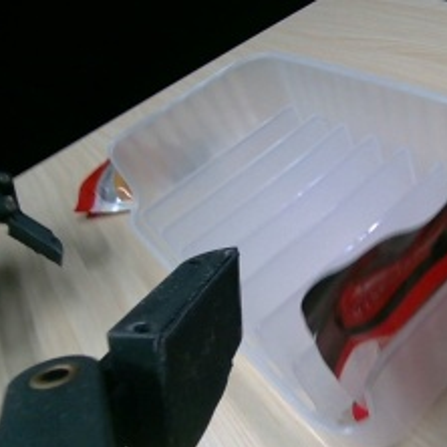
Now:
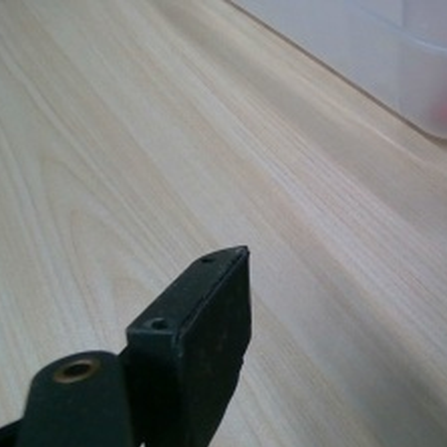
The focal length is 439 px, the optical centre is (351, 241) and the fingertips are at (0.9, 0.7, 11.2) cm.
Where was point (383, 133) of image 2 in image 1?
[321, 439]
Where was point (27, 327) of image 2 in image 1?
out of view
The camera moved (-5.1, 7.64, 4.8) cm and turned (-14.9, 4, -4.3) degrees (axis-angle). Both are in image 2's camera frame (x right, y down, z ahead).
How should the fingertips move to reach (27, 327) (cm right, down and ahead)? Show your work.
Match in image 1: out of view, so can't triangulate
Depth by eye ≈ 16.0 cm
Right of the camera ≈ -12.0 cm
Down from the camera ≈ 3.2 cm
From the fingertips = (right, down, depth) - fingertips = (-12.0, 3.2, 16.0) - (0.9, 0.7, 11.2) = (-12.9, 2.5, 4.8) cm
Would the fingertips close on that exact spot? no
